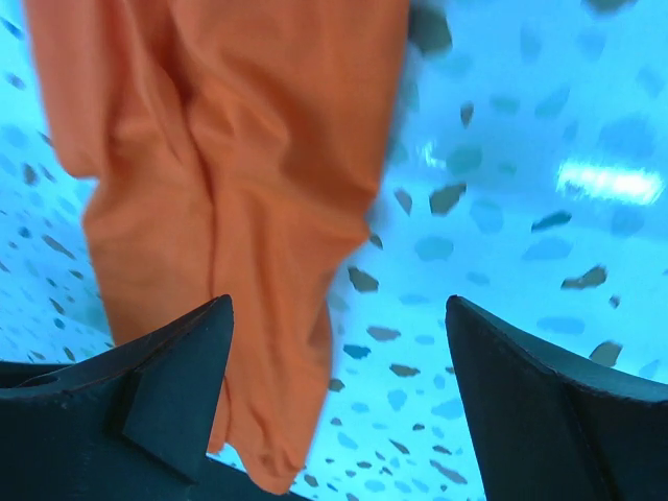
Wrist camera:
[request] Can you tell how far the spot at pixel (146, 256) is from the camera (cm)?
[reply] Roughly 27.8 cm.
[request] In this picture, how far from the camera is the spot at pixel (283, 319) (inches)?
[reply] It's roughly 10.1 in from the lens.
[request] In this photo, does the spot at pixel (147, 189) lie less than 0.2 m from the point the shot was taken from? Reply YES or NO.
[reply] NO
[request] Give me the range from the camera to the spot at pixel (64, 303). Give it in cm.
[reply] I'd estimate 36.3 cm.
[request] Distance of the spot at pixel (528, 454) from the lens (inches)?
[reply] Roughly 3.3 in.
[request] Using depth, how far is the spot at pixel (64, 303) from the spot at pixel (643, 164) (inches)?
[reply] Close to 16.8 in.
